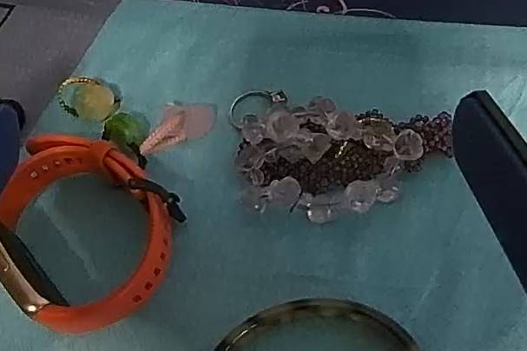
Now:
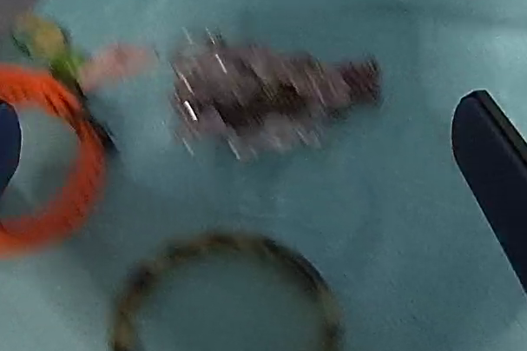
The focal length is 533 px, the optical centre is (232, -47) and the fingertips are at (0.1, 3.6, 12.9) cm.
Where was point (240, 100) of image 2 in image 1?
[309, 158]
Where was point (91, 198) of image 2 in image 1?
[162, 271]
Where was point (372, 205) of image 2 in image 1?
[451, 260]
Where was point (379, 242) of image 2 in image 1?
[461, 298]
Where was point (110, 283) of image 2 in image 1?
out of view
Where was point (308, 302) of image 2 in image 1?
out of view
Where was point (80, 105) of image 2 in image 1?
[140, 171]
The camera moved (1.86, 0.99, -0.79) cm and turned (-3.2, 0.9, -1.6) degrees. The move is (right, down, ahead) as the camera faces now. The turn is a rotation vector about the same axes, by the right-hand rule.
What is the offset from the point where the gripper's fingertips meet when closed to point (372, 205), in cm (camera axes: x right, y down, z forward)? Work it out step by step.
In image 1: (451, 260)
Lens distortion: too large to triangulate
Depth by eye: about 14.2 cm
Right of the camera: about 4.2 cm
Down from the camera: about 7.5 cm
Offset = (right, down, depth) - fingertips = (4.2, 7.5, 14.2) - (0.1, 3.6, 12.9) = (4.1, 3.9, 1.3) cm
Would closing now pinch that exact spot? no
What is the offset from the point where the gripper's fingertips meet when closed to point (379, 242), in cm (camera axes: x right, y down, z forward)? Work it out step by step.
In image 1: (461, 298)
Lens distortion: too large to triangulate
Depth by eye: about 13.1 cm
Right of the camera: about 4.2 cm
Down from the camera: about 8.2 cm
Offset = (right, down, depth) - fingertips = (4.2, 8.2, 13.1) - (0.1, 3.6, 12.9) = (4.1, 4.6, 0.2) cm
Would closing now pinch that exact spot? no
